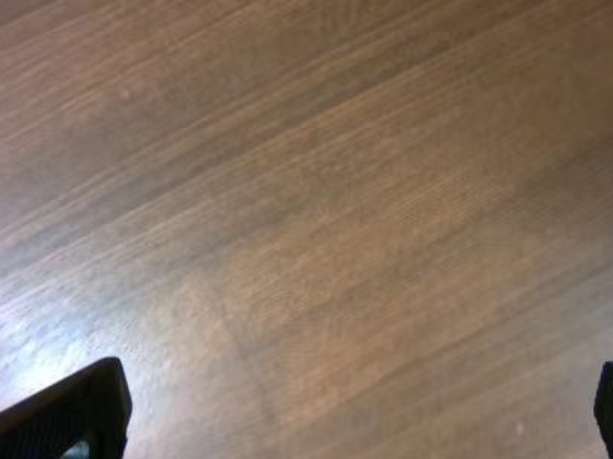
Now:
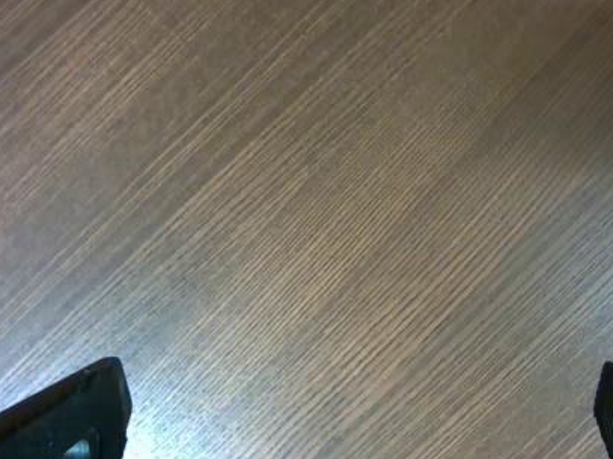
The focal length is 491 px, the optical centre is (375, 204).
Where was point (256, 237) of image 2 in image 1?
[396, 155]
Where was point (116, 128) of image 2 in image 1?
[291, 17]
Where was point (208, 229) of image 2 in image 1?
[352, 135]
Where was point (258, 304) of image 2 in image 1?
[380, 218]
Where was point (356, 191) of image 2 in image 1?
[500, 141]
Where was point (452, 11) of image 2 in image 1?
out of view
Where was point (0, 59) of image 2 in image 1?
out of view
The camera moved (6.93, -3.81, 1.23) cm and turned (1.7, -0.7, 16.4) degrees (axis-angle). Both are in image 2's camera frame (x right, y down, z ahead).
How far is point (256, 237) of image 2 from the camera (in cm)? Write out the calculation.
In image 1: (396, 155)
Lens distortion: small
Without the rotation = (396, 155) rotated by (-1.7, 0.7, -16.4) degrees = (389, 165)
Disparity in x = 389 - 256 = 133 px
Pixels from centre = 389 - 375 = 14 px
Depth = (focal length · move right - pixels from centre · move ahead) / disparity = (491 · 6.93 - 14 · 1.23) / 133 = (3402.63 - 17.22) / 133 = 3385.41 / 133 = 25.5 cm
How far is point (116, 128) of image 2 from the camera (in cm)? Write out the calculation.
In image 1: (291, 17)
Lens distortion: small
Without the rotation = (291, 17) rotated by (-1.7, 0.7, -16.4) degrees = (251, 64)
Disparity in x = 251 - 116 = 135 px
Pixels from centre = 251 - 375 = -124 px
Depth = (focal length · move right - pixels from centre · move ahead) / disparity = (491 · 6.93 - (-124) · 1.23) / 135 = (3402.63 - (-152.52)) / 135 = 3555.15 / 135 = 26.3 cm
